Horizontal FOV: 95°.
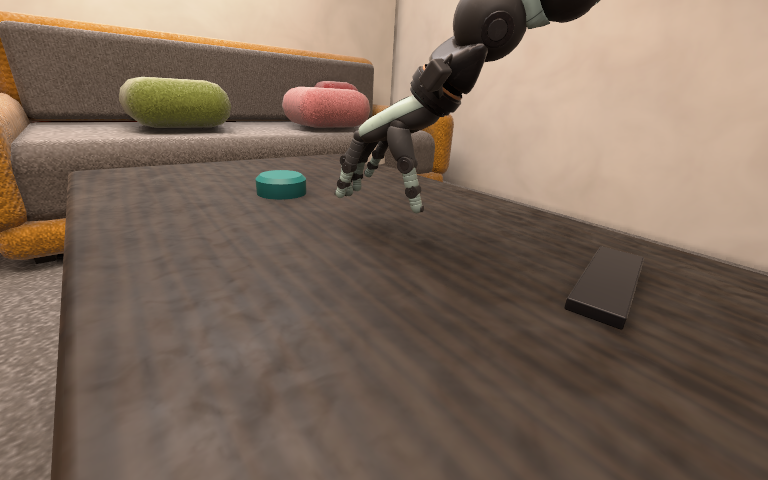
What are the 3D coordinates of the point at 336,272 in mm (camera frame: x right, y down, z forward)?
(-53, 36, 391)

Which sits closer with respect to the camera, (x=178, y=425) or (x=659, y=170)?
(x=178, y=425)

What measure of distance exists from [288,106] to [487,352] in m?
2.092

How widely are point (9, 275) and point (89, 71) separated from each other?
1098 mm

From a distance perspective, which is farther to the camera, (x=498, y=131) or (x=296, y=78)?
(x=498, y=131)

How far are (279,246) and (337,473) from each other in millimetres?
306

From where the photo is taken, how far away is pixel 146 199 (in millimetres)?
595

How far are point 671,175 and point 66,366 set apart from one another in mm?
2444

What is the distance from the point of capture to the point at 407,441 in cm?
20.5

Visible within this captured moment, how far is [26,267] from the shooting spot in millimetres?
1348

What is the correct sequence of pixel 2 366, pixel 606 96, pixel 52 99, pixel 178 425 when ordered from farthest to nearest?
pixel 606 96
pixel 52 99
pixel 2 366
pixel 178 425

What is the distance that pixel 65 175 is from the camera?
1306 mm

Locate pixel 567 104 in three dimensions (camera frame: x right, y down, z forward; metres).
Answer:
(1.155, -0.853, 2.217)

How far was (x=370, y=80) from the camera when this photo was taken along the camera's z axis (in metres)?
2.791

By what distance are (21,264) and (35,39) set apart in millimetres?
1072

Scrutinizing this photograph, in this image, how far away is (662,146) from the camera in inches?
74.39

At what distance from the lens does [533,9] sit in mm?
341

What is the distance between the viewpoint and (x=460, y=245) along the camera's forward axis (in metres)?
0.482

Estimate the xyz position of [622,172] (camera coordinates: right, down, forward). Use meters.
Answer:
(1.394, -0.395, 2.058)

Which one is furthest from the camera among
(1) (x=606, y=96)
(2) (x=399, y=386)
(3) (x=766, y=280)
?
(1) (x=606, y=96)

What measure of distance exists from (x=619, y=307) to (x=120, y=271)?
1.631 ft

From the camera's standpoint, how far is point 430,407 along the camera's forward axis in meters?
0.228

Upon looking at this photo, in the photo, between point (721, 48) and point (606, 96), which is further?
point (606, 96)
